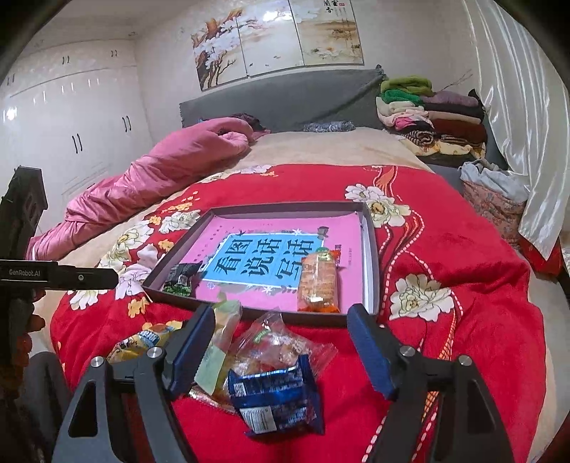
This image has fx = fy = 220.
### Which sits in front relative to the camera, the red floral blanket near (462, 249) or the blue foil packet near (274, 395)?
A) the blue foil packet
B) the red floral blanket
A)

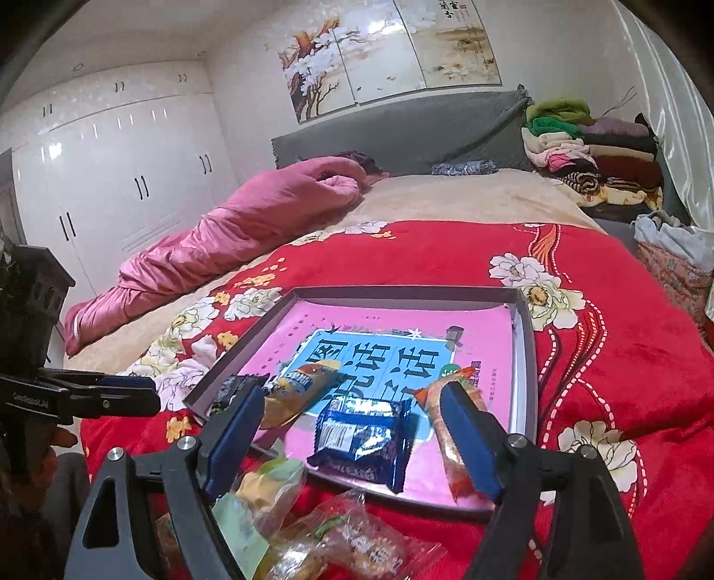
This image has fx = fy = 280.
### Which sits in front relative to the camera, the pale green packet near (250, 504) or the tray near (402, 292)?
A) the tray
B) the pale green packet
B)

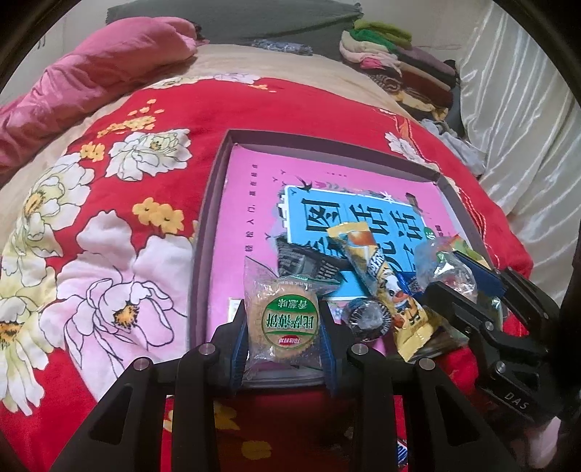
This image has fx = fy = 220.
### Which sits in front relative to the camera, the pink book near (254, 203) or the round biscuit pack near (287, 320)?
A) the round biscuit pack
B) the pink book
A)

